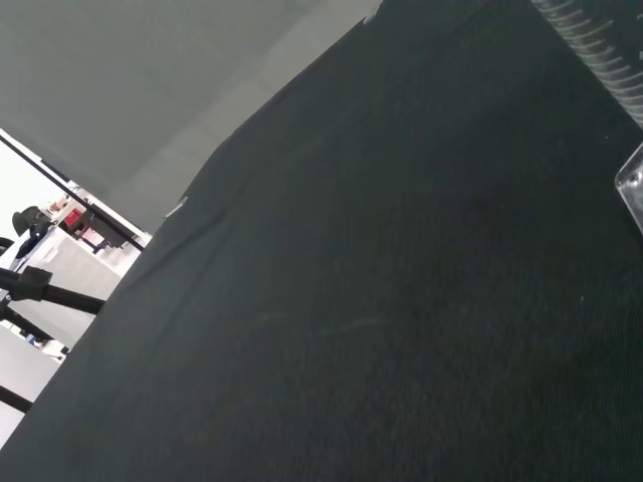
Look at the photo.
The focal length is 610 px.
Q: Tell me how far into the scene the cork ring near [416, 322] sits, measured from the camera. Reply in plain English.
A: This photo doesn't show any cork ring.
Q: Point to the black cloth, then give the depth in millimetres.
A: [402, 301], 234 millimetres
